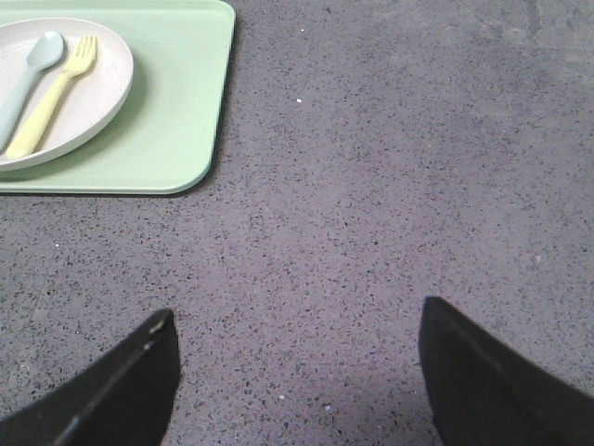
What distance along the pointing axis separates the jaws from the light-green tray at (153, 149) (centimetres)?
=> 28.7 centimetres
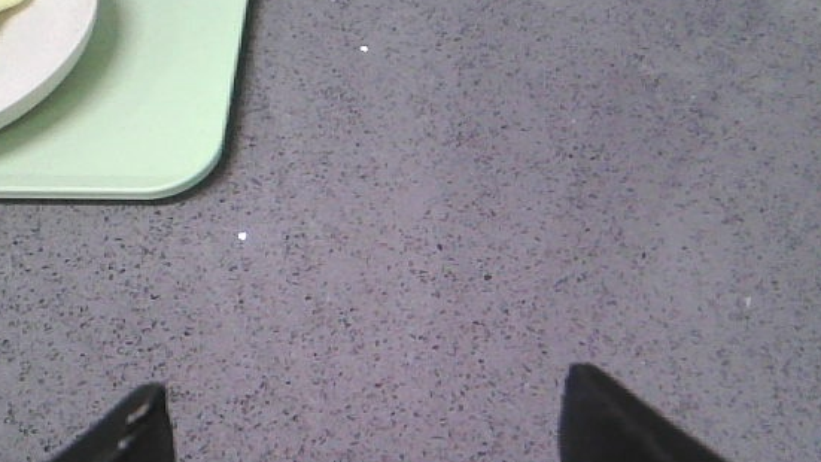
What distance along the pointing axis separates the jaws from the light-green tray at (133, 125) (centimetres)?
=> 28.7 centimetres
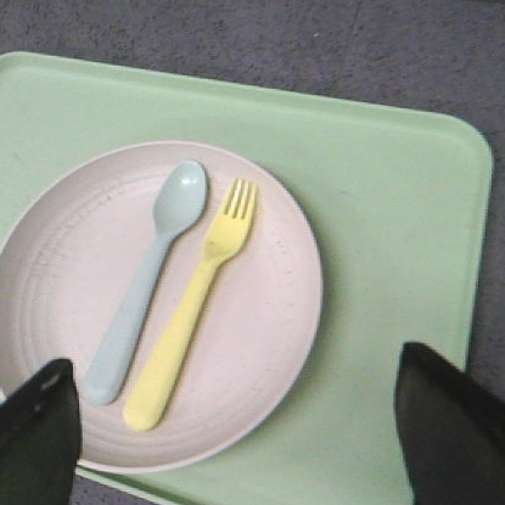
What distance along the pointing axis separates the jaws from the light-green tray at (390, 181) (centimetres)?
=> 27.2 centimetres
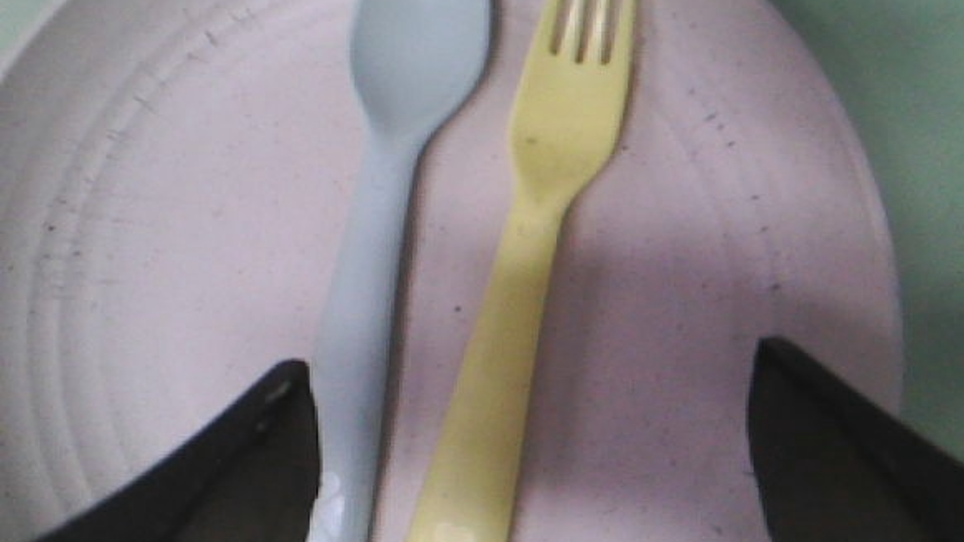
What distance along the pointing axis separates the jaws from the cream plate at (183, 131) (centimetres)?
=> 9.0 centimetres
